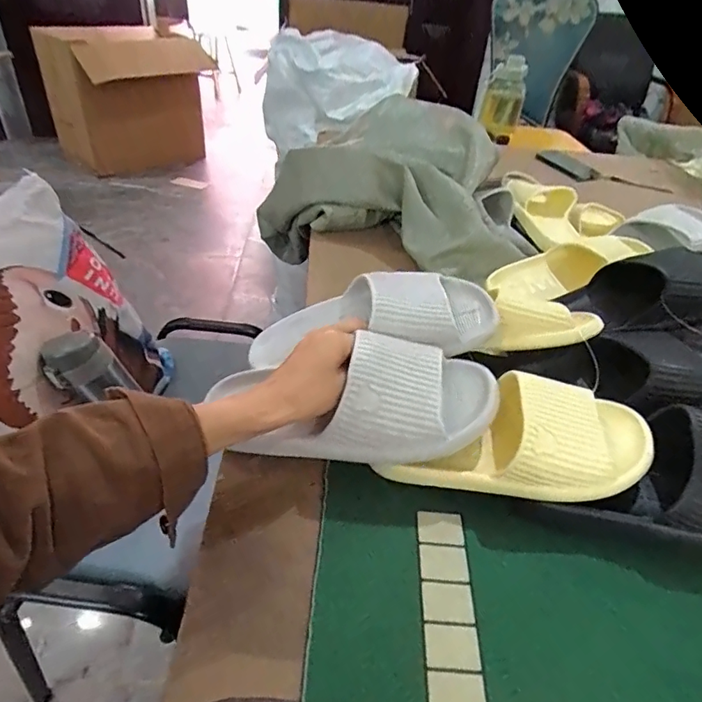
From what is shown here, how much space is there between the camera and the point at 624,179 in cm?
124.4

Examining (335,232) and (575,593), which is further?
(335,232)

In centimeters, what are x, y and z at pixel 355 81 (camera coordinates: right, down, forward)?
(1.2, -74.7, 136.7)

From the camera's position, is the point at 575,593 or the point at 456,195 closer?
the point at 575,593

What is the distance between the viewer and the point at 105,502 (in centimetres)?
34.1

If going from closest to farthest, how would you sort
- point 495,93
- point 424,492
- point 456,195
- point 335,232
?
point 424,492, point 456,195, point 335,232, point 495,93

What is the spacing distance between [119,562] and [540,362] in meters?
0.554

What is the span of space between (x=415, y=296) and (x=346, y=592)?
0.287 metres

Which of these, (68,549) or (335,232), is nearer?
(68,549)

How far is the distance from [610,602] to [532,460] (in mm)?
116

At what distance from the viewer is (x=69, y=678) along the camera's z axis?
0.920m

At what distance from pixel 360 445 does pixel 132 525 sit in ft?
0.607

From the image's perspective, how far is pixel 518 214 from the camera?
2.909ft

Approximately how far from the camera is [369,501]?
0.429 meters

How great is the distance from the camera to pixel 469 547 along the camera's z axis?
16.39 inches

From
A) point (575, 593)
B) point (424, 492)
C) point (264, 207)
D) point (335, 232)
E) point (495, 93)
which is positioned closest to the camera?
point (575, 593)

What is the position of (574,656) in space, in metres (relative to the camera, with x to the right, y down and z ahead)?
(0.157, 0.215, 0.347)

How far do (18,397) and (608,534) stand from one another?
626 mm

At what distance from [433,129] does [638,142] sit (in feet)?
3.523

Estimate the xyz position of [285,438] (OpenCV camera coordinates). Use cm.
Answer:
(-5.8, 7.7, 43.4)

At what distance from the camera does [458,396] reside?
1.453 feet

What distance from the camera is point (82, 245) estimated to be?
74.5cm

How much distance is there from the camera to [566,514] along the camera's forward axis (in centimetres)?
42.0
